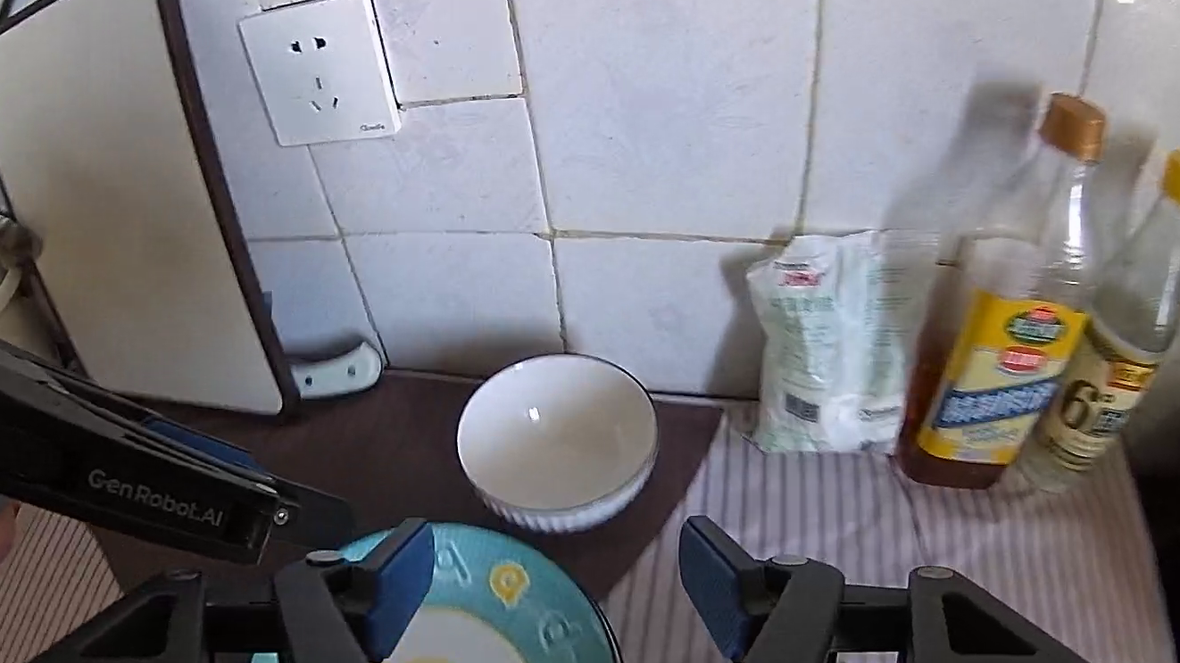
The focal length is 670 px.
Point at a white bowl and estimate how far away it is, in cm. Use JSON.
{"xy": [560, 432], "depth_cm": 41.7}
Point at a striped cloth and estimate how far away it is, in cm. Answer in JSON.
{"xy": [1070, 560], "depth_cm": 33.1}
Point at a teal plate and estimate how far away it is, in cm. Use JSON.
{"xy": [505, 637], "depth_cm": 33.6}
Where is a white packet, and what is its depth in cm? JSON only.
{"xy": [837, 302], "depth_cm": 35.6}
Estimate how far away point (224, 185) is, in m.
0.387
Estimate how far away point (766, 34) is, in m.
0.278
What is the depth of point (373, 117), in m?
0.360
